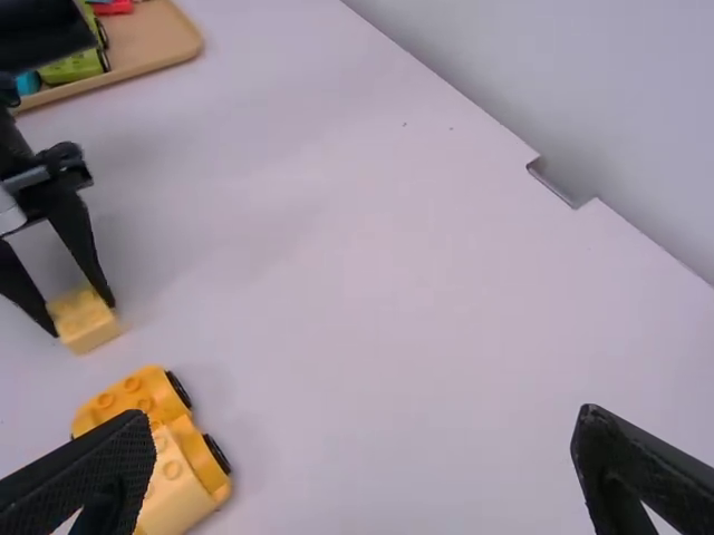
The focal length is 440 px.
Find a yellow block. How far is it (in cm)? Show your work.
Position in the image: (85, 322)
Opposite edges: (72, 293), (96, 347)
Size in pixels = √((96 - 72)² + (347 - 293)²) = 59 px
Physical size ≈ 4.0 cm
Distance = focal length × physical size / size in pixels = 440 × 4.0 / 59 = 29.8 cm
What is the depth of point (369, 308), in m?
0.33
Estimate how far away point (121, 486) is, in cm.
8.4
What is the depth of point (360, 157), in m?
0.41
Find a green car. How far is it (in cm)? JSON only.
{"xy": [87, 64], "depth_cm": 42.2}
